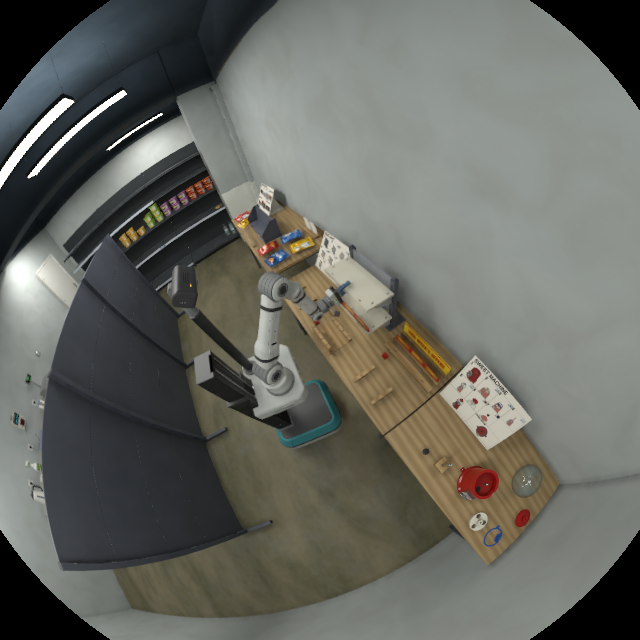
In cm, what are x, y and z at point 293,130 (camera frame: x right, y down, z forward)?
(-18.5, -132.4, 122.2)

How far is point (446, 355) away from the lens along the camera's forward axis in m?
1.181

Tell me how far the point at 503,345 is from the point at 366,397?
0.734 meters

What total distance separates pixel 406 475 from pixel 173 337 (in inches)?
113.58

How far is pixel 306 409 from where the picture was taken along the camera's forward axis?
1624mm

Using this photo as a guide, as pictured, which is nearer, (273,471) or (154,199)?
(273,471)

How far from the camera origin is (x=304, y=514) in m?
1.359

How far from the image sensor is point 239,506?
4.745 ft

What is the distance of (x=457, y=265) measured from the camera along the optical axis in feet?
2.712

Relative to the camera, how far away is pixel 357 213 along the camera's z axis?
1282 millimetres

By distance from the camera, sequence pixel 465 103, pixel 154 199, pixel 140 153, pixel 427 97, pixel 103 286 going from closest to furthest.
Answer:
pixel 465 103 < pixel 427 97 < pixel 103 286 < pixel 154 199 < pixel 140 153

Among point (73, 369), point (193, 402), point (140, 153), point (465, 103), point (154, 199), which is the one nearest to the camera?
point (465, 103)

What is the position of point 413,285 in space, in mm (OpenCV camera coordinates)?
(523, -193, 1209)

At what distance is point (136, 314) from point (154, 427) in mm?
1212

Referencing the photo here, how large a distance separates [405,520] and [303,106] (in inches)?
113.55

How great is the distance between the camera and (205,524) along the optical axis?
1.011 meters

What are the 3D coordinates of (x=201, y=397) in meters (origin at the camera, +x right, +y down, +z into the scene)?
(-1.262, 0.825, 2.137)

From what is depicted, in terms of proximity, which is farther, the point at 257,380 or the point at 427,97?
the point at 257,380

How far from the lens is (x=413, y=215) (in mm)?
892

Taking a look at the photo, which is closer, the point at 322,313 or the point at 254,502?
the point at 322,313

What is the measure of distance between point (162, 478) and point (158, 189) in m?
3.842

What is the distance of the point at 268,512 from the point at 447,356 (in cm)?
181.0

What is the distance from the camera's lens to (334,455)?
1.617 meters
